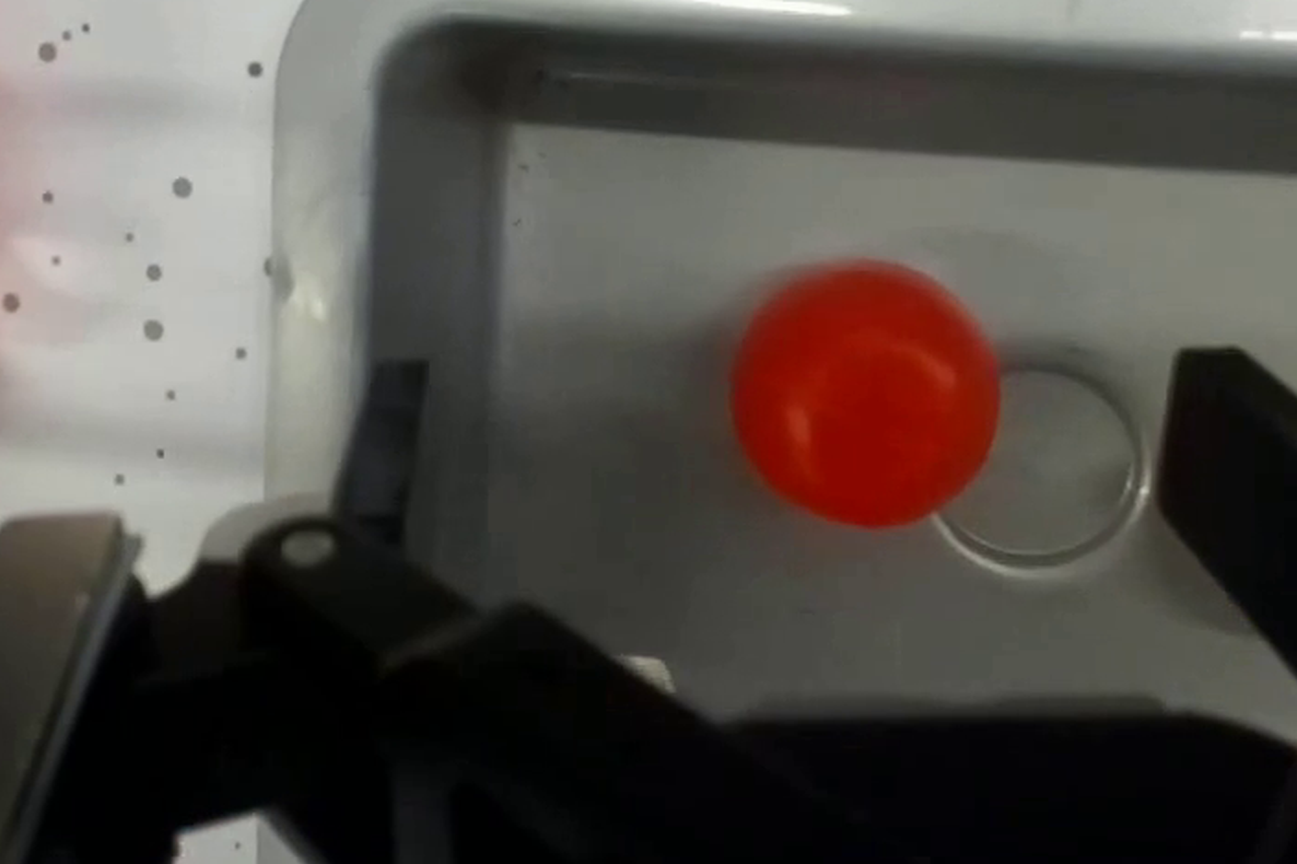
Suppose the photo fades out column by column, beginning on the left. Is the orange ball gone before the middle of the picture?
no
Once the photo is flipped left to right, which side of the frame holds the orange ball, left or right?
left
